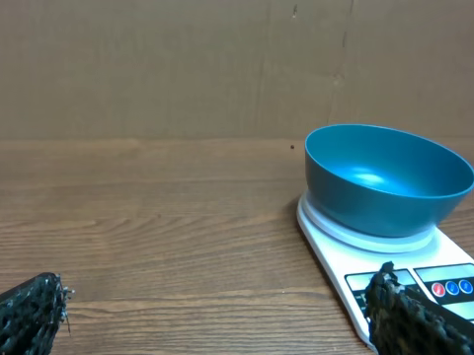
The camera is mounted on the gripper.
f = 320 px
<question>Moving forward 440 millimetres along where it's aimed, does the hand stay short of the blue bowl at (390, 180)? Return a boolean.</question>
<answer>false</answer>
<question>how far forward along the gripper's pointing direction is the white scale at (436, 267) relative to the finger tips
Use mm.</question>
<answer>172 millimetres</answer>
<question>What's the lateral misalignment of the blue bowl at (390, 180) relative to the jaws? Use mm.</question>
<answer>right 217 millimetres</answer>
<question>how far left-right is the white scale at (436, 267) relative to the hand
Use mm.</question>
<answer>right 214 millimetres</answer>
